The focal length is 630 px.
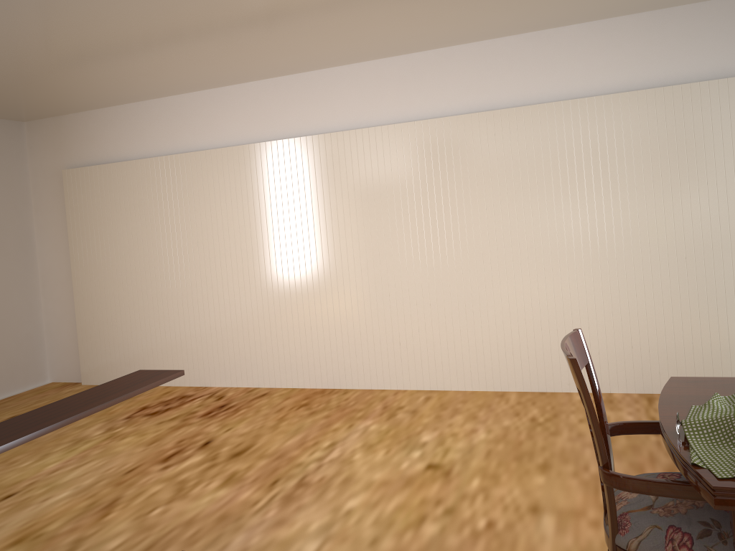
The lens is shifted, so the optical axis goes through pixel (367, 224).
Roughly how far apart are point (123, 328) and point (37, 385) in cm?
112

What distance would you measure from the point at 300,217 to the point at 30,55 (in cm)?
210

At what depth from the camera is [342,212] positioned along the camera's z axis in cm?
478

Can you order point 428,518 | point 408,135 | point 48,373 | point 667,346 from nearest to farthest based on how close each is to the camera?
1. point 428,518
2. point 667,346
3. point 408,135
4. point 48,373

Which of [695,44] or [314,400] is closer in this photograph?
[695,44]

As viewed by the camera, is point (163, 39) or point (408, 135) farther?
point (408, 135)

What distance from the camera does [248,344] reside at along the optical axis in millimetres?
5115

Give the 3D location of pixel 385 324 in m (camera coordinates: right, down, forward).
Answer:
(0.14, 0.74, 4.70)

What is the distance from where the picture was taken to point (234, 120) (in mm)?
5153

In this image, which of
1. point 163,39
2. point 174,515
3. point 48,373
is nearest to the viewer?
point 174,515

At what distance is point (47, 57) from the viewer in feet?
12.9

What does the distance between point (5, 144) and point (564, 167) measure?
190 inches

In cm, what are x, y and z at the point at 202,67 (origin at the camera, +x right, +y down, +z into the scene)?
(-117, -112, 450)

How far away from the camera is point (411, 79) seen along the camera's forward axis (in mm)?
4624

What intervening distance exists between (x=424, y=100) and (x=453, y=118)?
0.28m

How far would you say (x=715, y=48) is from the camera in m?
3.94

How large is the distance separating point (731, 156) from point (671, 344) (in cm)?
122

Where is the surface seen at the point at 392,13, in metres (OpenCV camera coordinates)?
(0.14, -1.22, 3.67)

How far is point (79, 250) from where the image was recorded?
18.6 ft

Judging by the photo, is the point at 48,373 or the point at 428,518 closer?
the point at 428,518

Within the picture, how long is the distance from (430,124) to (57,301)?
3872mm

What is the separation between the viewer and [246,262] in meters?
5.09

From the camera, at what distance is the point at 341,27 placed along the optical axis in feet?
12.6
